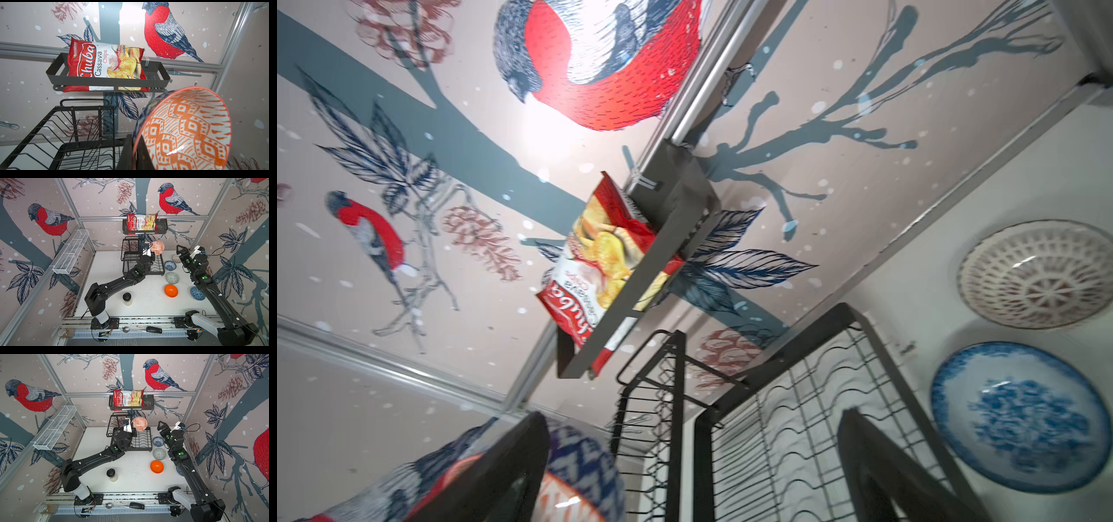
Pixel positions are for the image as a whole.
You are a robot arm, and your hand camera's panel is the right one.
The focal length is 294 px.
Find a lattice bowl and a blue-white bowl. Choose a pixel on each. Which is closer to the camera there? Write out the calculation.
Lattice bowl: at (1037, 275), depth ≈ 31.8 cm
Blue-white bowl: at (1019, 415), depth ≈ 28.8 cm
Depths: 28.8 < 31.8
Closer: blue-white bowl
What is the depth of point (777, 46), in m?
0.39
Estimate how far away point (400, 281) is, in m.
0.61
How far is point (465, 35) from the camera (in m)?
0.40
